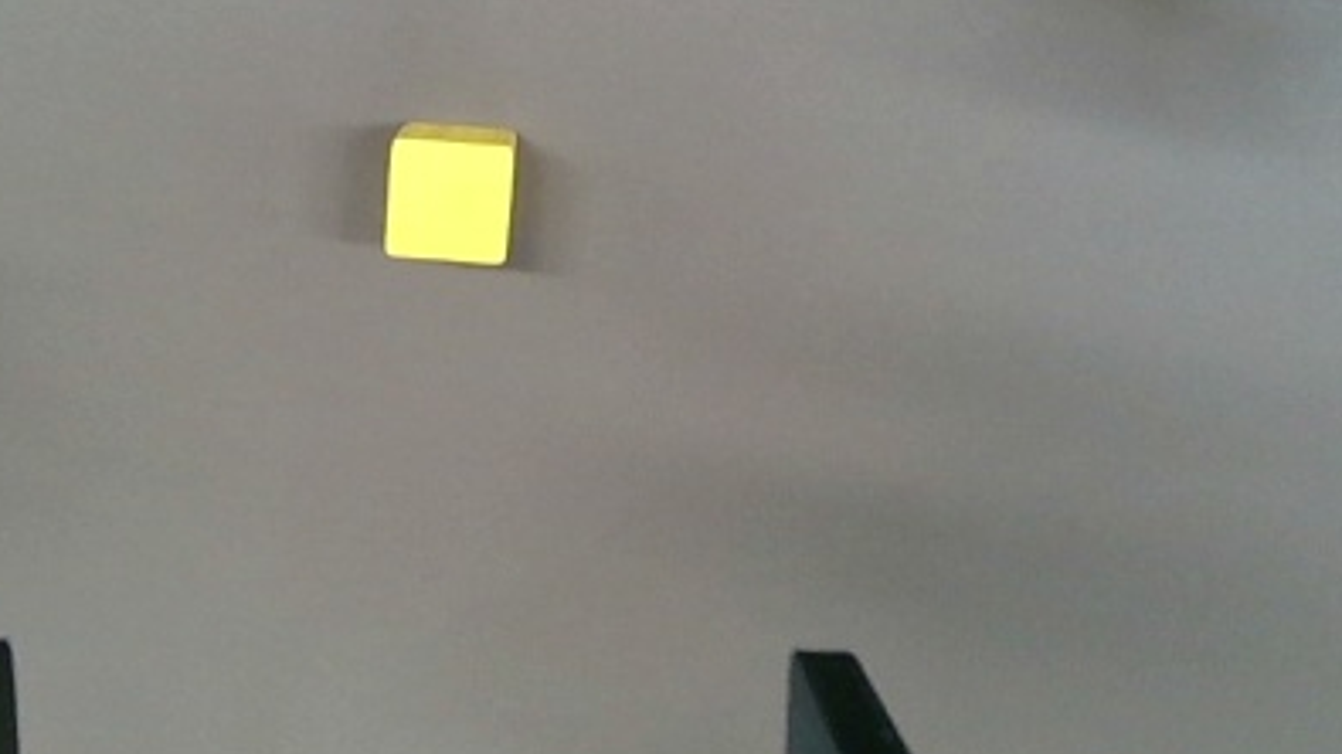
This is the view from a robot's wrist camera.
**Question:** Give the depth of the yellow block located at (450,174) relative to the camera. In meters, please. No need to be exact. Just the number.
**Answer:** 0.53

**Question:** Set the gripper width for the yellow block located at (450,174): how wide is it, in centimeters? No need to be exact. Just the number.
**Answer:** 5

